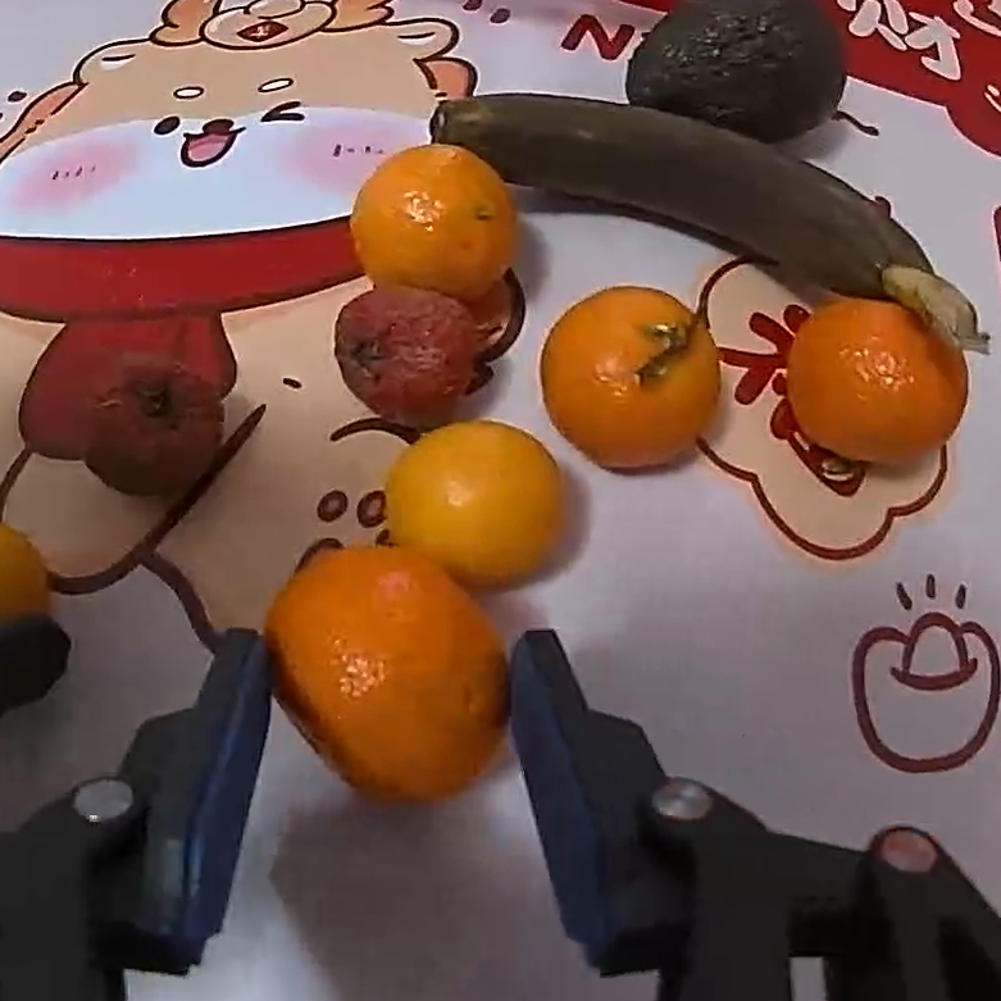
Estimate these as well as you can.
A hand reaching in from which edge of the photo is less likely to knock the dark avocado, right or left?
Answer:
Left.
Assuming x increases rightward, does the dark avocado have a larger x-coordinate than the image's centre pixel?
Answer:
Yes.
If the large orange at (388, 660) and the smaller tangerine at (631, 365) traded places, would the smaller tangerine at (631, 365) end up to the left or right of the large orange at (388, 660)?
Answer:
Left.
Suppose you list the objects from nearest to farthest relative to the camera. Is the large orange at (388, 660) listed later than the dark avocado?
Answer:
No.
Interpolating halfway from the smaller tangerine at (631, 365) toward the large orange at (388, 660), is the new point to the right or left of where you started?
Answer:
Left.
